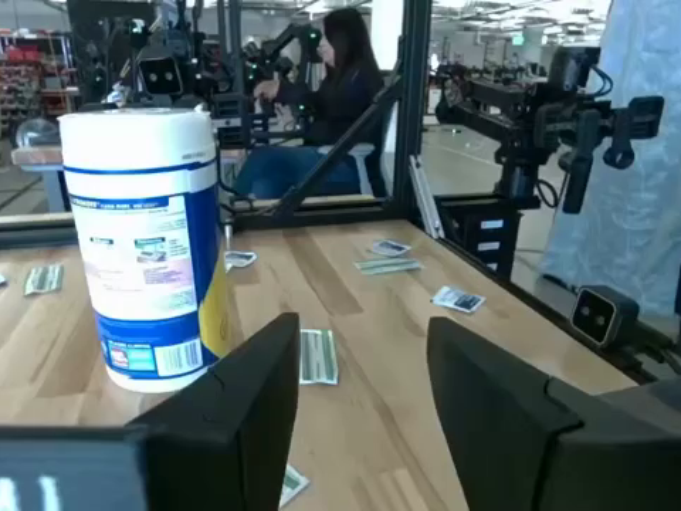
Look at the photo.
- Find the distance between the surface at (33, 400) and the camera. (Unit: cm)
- The surface at (33, 400) sits about 37.4 centimetres away.
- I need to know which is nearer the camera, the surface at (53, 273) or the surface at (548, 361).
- The surface at (548, 361), it seems.
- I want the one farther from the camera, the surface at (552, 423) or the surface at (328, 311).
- The surface at (328, 311), by depth.
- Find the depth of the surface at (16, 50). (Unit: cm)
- Looks like 407.5 centimetres.
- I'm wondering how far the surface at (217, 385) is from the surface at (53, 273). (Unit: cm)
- Just about 65.0 centimetres.
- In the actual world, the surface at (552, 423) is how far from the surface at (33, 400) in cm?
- Just about 43.4 centimetres.
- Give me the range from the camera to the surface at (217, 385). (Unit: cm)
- Roughly 6.8 centimetres.
